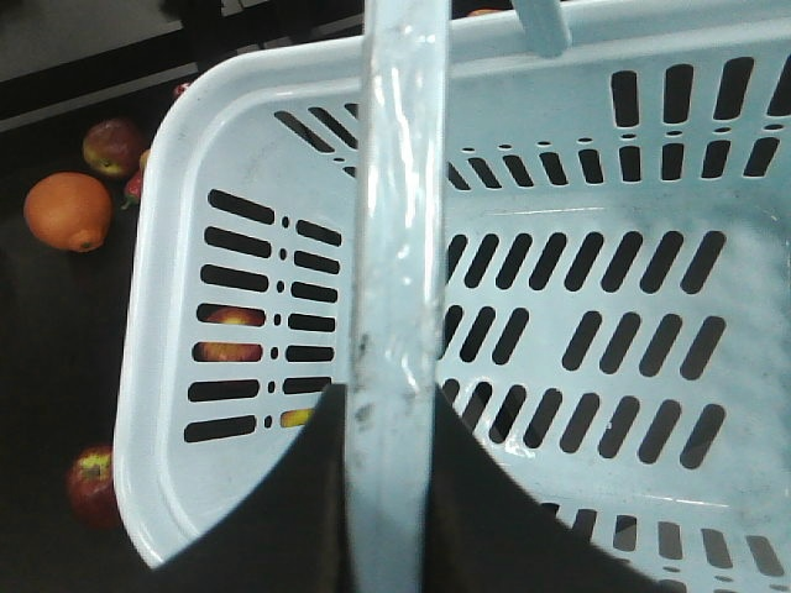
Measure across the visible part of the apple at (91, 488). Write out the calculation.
Real size ≈ 6.8 cm
Edge pixels: (86, 447), (96, 528)
Size in the image = sqrt((96 - 86)^2 + (528 - 447)^2) = 82 px
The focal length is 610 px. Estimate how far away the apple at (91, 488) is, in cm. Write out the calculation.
Depth = focal length * real size / size in the image = 610 * 6.8 / 82 = 50.6 cm
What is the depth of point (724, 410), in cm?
28.1
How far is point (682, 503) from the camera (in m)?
0.281
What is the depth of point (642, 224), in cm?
31.1
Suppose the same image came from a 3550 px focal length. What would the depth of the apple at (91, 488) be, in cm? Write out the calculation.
Depth = focal length * real size / size in the image = 3550 * 6.8 / 82 = 294.4 cm
